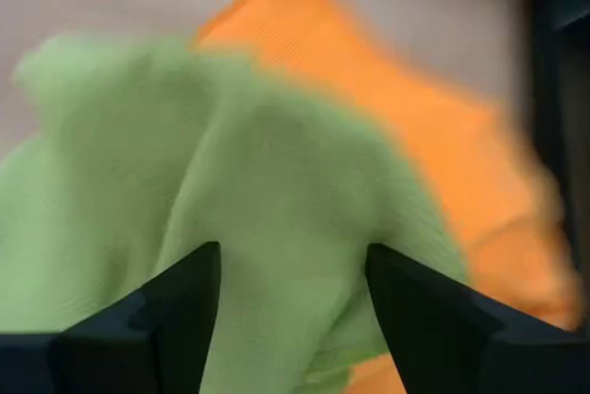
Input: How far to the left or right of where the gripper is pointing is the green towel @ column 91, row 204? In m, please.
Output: left by 0.080 m
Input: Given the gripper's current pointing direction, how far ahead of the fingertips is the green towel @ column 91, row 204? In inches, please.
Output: 1.3 in
